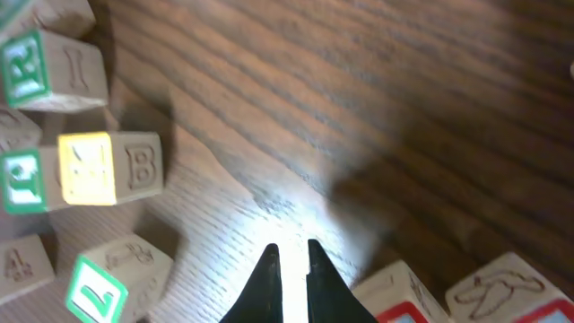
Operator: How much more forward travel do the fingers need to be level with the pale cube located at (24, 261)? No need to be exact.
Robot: 6 centimeters
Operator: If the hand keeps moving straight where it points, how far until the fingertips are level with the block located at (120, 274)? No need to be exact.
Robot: 2 centimeters
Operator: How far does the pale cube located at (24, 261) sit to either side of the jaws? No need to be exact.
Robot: 15 centimeters left
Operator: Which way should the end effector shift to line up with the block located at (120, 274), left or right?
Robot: Left
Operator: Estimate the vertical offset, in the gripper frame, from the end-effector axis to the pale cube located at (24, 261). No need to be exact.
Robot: 5 centimeters down
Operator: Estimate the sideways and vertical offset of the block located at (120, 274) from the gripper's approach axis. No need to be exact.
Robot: 7 centimeters left, then 3 centimeters down
